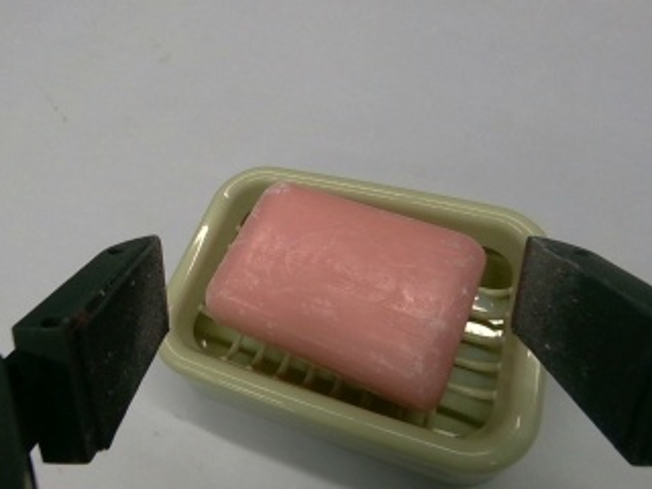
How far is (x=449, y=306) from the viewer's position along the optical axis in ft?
0.414

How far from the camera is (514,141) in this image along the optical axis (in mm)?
205

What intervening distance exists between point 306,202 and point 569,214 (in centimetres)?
11.2

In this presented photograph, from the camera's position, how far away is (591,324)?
0.259 ft

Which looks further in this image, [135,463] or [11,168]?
[11,168]

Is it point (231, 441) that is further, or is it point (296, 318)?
point (231, 441)

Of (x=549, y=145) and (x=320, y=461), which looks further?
(x=549, y=145)

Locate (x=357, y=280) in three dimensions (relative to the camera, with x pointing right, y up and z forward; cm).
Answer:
(0.9, -1.0, 13.1)

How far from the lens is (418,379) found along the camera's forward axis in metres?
0.121

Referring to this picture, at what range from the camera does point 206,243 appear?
16.1cm

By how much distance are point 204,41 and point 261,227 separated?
183 mm

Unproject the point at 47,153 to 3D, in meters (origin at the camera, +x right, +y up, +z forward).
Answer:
(-0.156, 0.051, 0.239)

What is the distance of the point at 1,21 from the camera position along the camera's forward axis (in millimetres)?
310

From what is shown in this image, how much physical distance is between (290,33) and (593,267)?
0.233 m

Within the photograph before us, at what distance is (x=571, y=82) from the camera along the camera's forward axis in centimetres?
21.8

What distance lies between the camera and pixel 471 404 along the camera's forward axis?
0.131m

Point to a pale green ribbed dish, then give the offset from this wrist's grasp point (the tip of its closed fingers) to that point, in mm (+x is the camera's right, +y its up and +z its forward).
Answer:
(310, 392), offset (-8, -38, 21)

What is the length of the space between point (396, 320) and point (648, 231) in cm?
12.1
